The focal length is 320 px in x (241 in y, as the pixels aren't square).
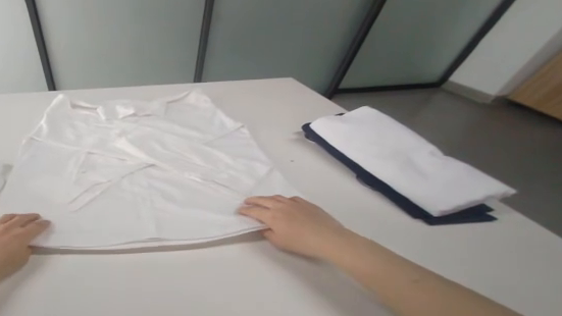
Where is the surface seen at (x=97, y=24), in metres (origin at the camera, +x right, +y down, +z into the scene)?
(-0.958, -1.041, 1.586)

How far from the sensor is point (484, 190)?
25.82 inches

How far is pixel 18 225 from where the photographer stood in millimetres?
331

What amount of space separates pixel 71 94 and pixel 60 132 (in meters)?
0.23

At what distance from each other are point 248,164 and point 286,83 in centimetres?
48.5

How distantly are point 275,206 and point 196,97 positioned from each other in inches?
20.10

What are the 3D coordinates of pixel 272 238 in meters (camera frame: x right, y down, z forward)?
(-0.011, 0.141, 0.475)

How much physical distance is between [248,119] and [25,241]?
2.003 ft

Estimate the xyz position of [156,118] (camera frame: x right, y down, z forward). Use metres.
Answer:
(-0.270, -0.127, 0.736)

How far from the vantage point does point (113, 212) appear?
45.5 cm

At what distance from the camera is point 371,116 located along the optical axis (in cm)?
76.5

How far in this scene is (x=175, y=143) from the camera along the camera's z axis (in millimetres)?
662

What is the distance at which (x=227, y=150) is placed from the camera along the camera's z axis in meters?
0.68

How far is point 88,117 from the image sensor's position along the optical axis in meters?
0.68

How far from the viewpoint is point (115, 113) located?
2.354 feet

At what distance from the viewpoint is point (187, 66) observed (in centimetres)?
208.1
